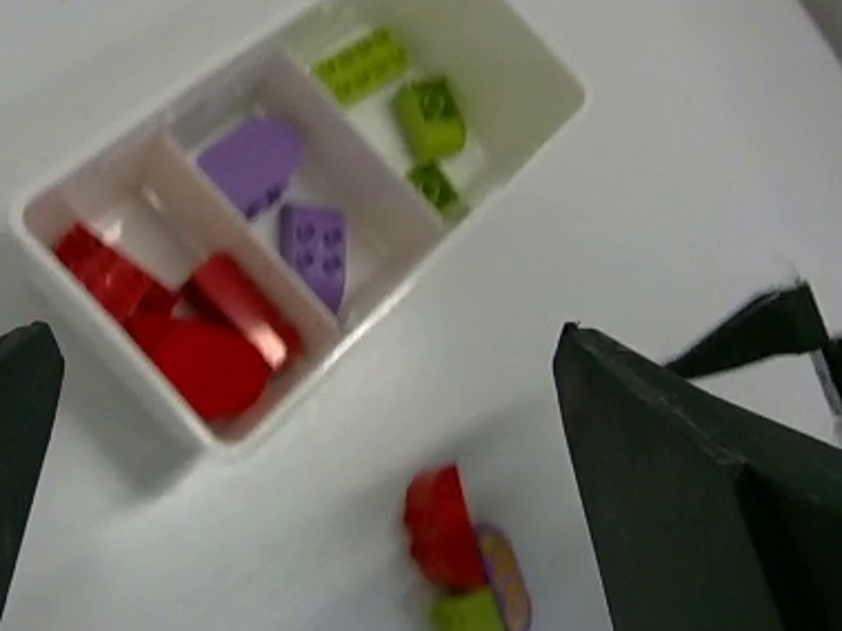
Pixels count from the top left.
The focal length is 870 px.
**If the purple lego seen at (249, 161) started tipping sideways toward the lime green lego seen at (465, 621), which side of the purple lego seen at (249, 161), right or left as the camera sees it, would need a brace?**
Right

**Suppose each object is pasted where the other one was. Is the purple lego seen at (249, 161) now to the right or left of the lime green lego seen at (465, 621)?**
Right

